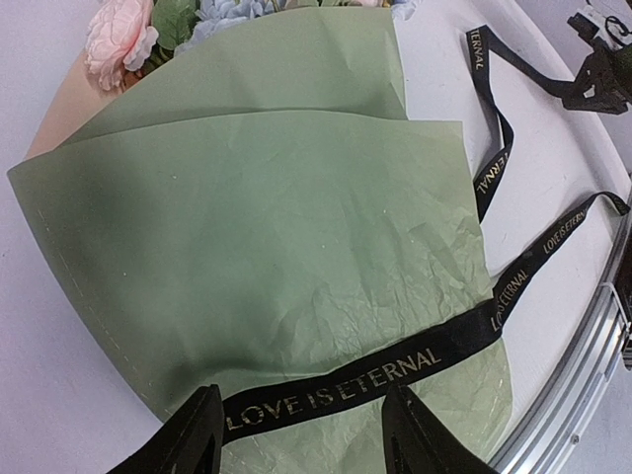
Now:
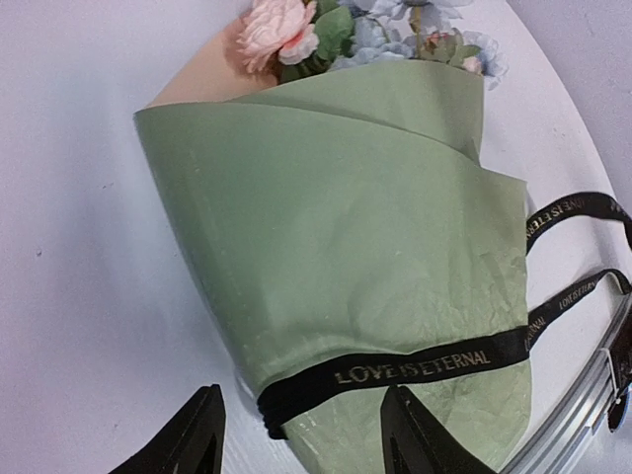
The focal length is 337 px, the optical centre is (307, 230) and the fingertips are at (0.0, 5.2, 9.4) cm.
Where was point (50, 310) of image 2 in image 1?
out of view
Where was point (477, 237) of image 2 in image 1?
[400, 210]
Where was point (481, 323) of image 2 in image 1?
[426, 312]
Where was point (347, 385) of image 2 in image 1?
[241, 430]
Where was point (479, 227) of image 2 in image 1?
[401, 197]
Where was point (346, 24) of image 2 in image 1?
[186, 1]
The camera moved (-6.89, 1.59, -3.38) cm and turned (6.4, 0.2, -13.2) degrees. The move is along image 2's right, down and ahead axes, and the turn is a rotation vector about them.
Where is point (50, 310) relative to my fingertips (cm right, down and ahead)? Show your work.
In image 1: out of view, so can't triangulate
Depth by eye ≈ 16.2 cm
Right of the camera ≈ -15.9 cm
Down from the camera ≈ 4.9 cm
From the fingertips = (right, down, depth) − fingertips = (-15.9, 4.9, 16.2) − (0.0, 5.2, 9.4) = (-15.9, -0.3, 6.8) cm
Is that point where the fingertips would close? no
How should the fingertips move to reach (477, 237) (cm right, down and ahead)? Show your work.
In image 1: (400, 210)
Lens distortion: too large to triangulate
Depth by eye ≈ 21.0 cm
Right of the camera ≈ 11.6 cm
Down from the camera ≈ 0.5 cm
From the fingertips = (right, down, depth) − fingertips = (11.6, 0.5, 21.0) − (0.0, 5.2, 9.4) = (11.6, -4.7, 11.6) cm
Is that point where the fingertips would close? no
